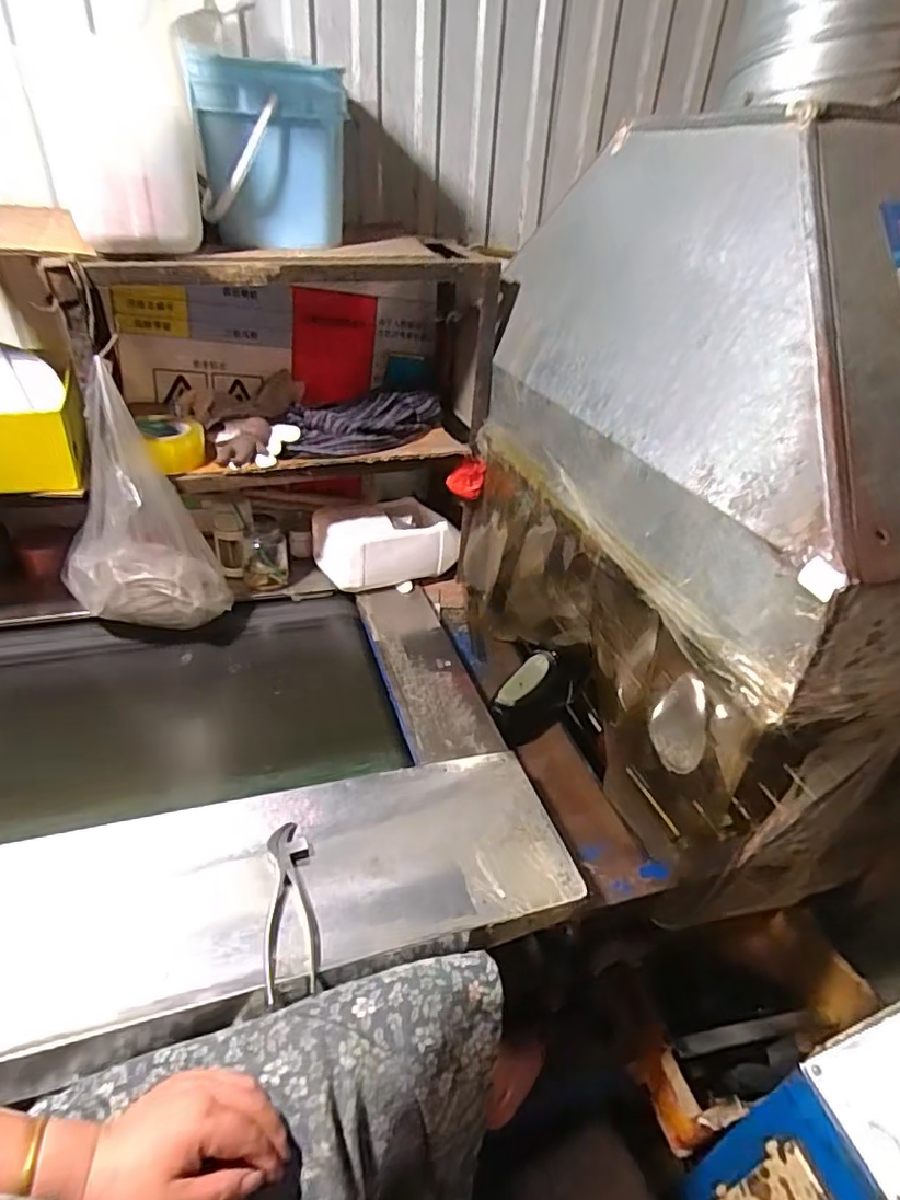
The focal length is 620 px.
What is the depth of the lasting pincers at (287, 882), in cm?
64.5
